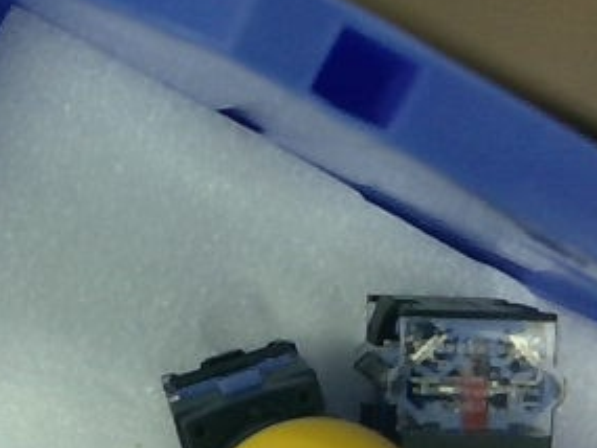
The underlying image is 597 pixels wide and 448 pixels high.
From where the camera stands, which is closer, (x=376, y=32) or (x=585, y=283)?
(x=376, y=32)

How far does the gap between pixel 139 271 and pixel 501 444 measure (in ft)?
0.279

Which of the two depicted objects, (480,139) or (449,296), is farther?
(449,296)

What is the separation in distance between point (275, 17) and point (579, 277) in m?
0.074

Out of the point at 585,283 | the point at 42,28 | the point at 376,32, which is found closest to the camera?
the point at 376,32

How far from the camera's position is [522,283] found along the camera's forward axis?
0.735 ft

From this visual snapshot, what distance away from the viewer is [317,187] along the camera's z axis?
0.217 meters

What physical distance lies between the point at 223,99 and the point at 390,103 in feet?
0.211

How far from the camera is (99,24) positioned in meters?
0.142

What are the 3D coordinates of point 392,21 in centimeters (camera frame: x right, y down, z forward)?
(2.4, -5.1, 24.5)

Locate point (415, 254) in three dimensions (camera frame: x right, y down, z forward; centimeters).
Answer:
(2.6, 0.7, 22.2)

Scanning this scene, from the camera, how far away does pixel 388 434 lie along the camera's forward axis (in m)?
0.207

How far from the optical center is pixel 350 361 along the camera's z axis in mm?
223

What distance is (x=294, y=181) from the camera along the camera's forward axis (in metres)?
0.216

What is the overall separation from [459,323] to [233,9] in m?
0.115

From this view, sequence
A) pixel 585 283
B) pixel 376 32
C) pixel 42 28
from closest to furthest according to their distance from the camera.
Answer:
pixel 376 32, pixel 585 283, pixel 42 28

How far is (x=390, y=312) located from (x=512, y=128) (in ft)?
0.343

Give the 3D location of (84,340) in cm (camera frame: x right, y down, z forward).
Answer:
(-4.7, 2.6, 21.3)

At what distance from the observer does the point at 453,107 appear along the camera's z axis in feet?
0.371

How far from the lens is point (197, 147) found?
21.1 cm

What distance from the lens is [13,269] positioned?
0.209 meters

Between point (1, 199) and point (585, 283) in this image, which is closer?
point (585, 283)
